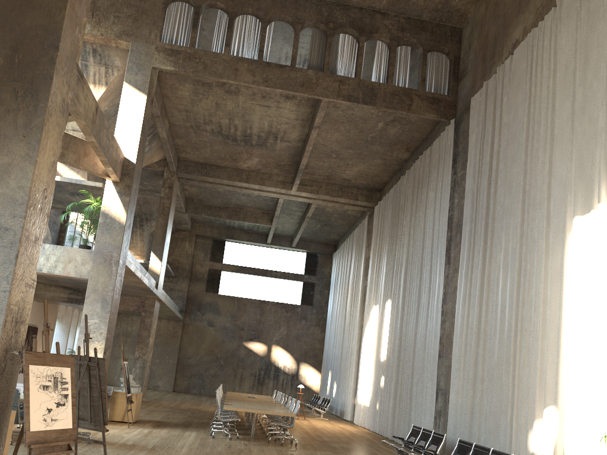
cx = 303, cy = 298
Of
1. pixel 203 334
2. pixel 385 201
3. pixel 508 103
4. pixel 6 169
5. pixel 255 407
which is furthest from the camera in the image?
pixel 203 334

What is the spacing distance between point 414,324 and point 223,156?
9872 millimetres

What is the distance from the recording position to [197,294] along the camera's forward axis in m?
29.0

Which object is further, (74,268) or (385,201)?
(385,201)

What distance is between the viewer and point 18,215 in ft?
18.0

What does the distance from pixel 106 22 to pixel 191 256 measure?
16.6 metres

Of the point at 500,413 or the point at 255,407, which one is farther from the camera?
the point at 255,407

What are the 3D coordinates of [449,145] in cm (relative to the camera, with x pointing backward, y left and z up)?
(-1379, -385, 404)

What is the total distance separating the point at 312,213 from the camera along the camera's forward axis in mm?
23287

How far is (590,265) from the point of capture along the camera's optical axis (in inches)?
293

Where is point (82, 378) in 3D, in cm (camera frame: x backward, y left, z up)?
(-726, 308, -113)

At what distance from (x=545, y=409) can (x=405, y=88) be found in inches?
371

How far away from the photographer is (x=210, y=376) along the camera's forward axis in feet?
93.7

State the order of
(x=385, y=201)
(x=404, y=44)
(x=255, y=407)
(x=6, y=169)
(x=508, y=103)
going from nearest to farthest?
(x=6, y=169) < (x=508, y=103) < (x=255, y=407) < (x=404, y=44) < (x=385, y=201)

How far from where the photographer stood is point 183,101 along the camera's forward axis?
15701mm

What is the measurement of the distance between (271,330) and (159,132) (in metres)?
14.7

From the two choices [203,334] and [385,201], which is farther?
[203,334]

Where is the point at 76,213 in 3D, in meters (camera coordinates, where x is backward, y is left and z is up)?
(-22.45, 9.77, 3.64)

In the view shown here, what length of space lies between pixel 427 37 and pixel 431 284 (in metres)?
6.75

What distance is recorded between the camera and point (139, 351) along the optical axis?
62.6 ft

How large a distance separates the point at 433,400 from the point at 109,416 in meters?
7.85

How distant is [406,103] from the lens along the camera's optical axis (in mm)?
13832

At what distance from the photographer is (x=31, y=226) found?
18.6 feet
